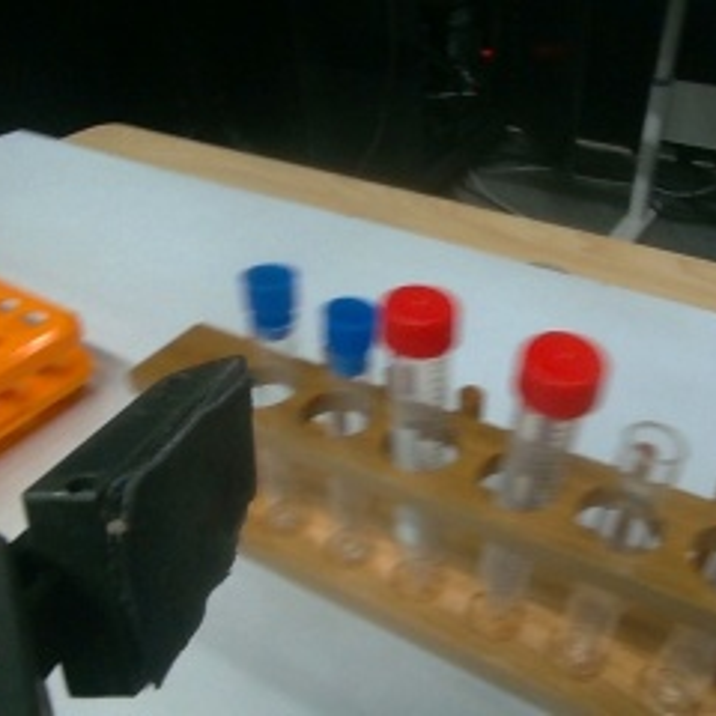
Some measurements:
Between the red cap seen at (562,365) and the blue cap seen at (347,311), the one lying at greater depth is the blue cap.
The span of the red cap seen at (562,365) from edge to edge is 1.8 cm.
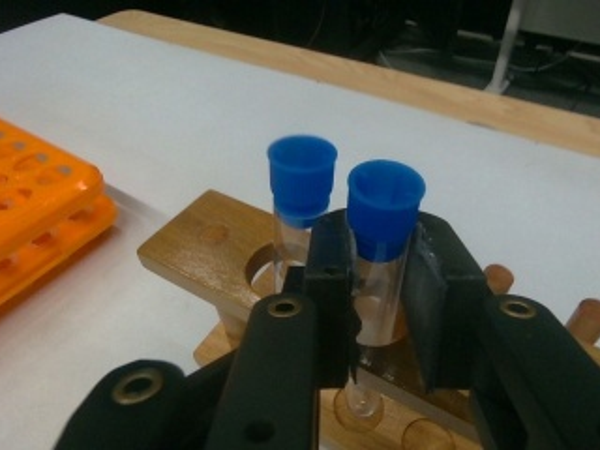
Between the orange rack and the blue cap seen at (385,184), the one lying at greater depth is the orange rack.
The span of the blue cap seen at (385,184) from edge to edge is 1.2 cm.
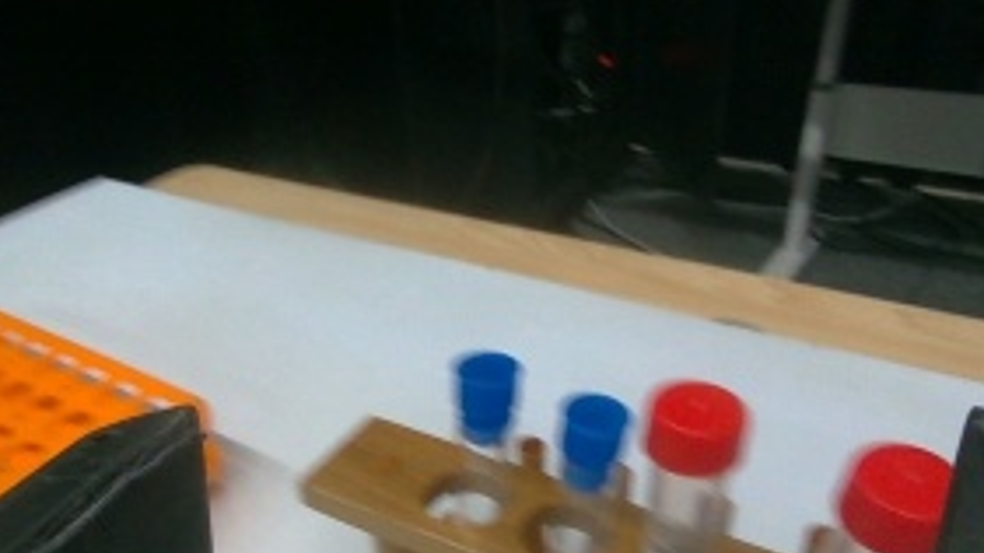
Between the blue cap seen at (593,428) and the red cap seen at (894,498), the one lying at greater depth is the blue cap.
